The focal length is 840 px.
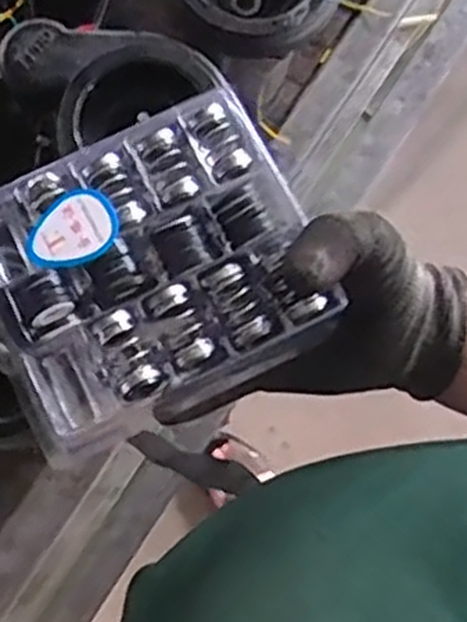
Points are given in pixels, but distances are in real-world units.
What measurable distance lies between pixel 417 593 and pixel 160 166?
0.755ft

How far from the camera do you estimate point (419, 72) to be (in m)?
0.768

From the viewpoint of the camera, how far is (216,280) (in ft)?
1.349

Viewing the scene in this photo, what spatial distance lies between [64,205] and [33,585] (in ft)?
3.126

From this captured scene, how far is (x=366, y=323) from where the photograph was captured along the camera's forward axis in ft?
1.418

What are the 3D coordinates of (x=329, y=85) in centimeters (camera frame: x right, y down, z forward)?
(8.4, -20.5, 76.2)

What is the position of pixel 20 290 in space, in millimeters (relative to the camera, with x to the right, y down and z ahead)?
(-105, -11, 401)

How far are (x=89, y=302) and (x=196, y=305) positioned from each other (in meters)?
0.052

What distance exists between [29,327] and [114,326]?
0.042 m

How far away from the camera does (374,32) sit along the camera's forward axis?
779 mm

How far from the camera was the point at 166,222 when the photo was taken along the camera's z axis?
423 mm

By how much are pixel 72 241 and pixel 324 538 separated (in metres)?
0.179

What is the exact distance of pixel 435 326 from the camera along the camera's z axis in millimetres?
456

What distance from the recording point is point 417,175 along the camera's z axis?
1.597 meters

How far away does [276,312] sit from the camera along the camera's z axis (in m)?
0.414

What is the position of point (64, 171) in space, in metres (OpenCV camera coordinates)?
(-0.086, -0.072, 0.417)

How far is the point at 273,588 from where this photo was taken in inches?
14.44

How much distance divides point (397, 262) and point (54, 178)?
176mm
